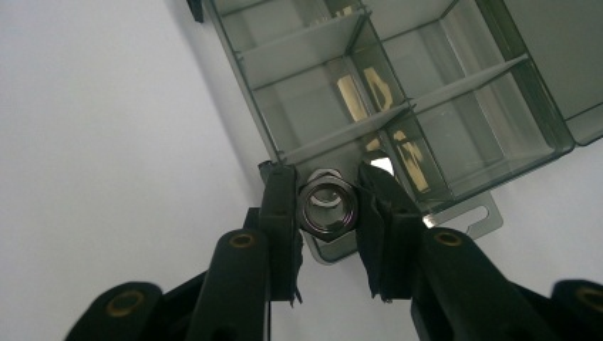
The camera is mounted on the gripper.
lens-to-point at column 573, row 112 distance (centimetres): 17.9
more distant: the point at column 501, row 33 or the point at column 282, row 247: point at column 501, row 33
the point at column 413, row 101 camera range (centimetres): 14.2
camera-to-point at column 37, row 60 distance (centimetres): 17.0
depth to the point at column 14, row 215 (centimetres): 16.1
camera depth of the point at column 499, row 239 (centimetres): 18.0
